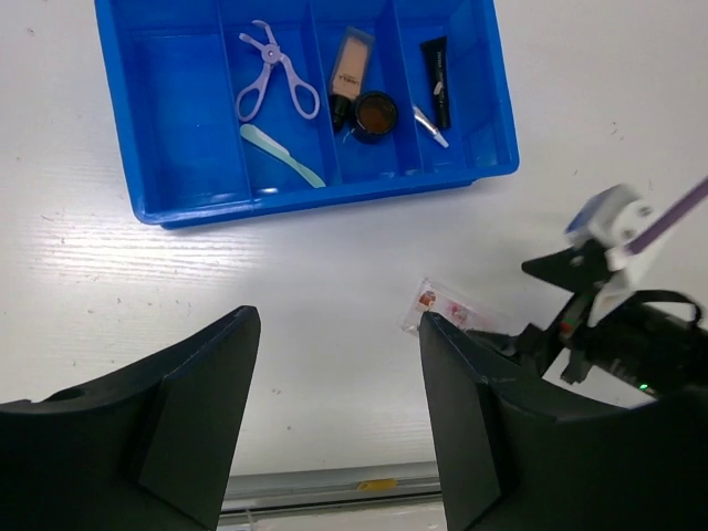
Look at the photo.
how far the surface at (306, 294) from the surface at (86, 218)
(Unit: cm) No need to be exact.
approx. 22 cm
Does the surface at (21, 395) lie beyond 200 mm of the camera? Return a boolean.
true
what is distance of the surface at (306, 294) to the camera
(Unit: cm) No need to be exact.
approx. 45 cm
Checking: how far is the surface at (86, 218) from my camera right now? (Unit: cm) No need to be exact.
approx. 40 cm
